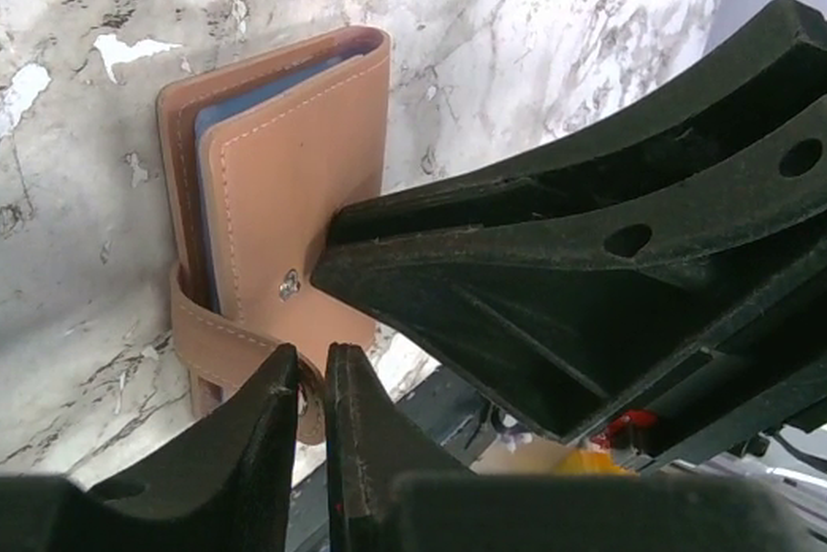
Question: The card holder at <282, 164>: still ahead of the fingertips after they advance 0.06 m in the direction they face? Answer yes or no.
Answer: No.

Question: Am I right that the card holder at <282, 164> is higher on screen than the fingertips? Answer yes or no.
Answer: Yes.

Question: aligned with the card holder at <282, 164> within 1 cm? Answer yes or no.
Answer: No.

